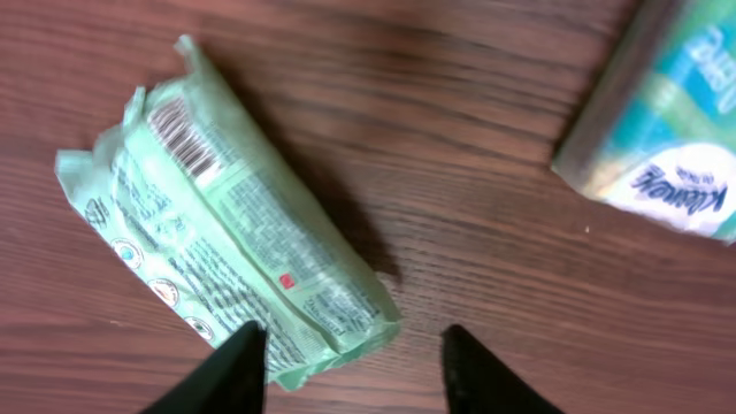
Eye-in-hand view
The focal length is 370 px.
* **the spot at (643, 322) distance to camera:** 153 mm.
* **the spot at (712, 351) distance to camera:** 156 mm.
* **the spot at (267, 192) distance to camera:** 119 mm.
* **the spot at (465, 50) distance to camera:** 119 mm.
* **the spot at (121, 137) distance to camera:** 124 mm.
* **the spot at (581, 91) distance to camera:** 120 mm.
